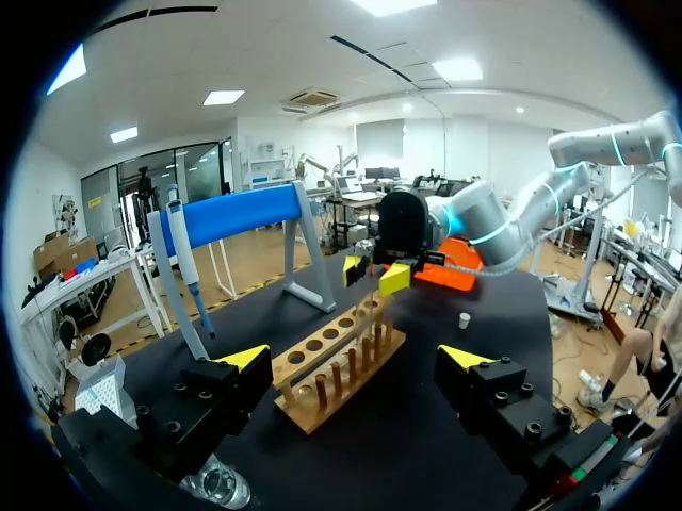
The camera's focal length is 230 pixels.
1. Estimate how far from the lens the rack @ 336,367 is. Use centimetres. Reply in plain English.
The distance from the camera to the rack @ 336,367 is 25.4 cm.
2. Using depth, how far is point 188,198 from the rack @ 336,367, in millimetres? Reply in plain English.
Going straight from point 188,198 to the rack @ 336,367 covers 5940 mm.
